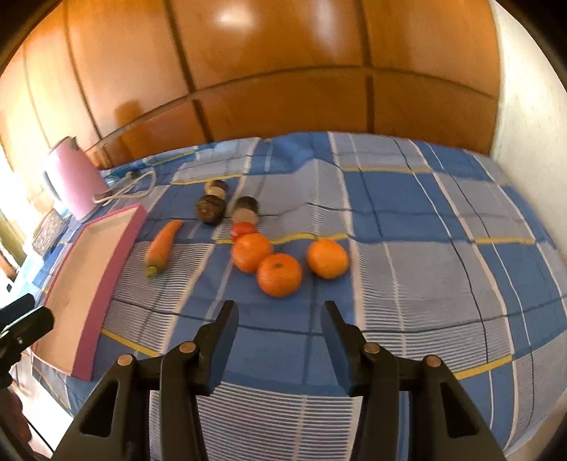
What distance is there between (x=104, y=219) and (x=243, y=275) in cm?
34.4

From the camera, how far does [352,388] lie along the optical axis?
61mm

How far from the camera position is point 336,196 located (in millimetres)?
276

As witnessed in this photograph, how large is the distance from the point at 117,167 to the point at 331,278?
718mm

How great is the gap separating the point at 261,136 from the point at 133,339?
0.472m

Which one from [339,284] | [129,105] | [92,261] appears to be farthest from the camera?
[129,105]

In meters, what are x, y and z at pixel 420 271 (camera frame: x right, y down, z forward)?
(0.145, 0.025, 0.188)

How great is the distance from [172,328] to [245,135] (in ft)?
1.464

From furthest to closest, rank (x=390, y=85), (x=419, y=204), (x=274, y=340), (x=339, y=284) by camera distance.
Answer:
1. (x=390, y=85)
2. (x=419, y=204)
3. (x=339, y=284)
4. (x=274, y=340)

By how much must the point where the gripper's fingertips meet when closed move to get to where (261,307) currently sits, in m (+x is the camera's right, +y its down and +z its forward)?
(-0.017, 0.019, 0.065)

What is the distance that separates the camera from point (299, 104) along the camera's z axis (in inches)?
15.67

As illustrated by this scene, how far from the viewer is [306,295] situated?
0.641 ft

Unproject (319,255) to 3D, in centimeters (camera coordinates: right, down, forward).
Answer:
(3.7, 0.7, 19.7)

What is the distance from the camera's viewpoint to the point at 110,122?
423mm

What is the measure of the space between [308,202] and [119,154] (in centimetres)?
63.8

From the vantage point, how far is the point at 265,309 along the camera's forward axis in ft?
0.630

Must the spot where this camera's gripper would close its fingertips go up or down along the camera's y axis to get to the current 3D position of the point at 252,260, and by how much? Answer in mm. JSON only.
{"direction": "up", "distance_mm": 24}

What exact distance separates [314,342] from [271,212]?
18.0 cm

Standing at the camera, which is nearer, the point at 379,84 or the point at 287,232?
the point at 287,232

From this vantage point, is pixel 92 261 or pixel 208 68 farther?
pixel 208 68

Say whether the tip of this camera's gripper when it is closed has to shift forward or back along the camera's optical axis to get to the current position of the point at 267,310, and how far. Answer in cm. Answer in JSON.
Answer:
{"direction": "forward", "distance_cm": 6.2}

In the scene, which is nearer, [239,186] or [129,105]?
[239,186]

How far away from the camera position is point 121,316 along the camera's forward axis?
20.6 cm

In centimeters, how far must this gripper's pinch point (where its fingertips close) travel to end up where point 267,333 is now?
5.9

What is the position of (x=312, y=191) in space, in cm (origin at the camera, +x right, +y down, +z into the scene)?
(4.4, -7.3, 27.8)

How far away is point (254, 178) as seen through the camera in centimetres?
35.7

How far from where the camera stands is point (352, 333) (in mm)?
85
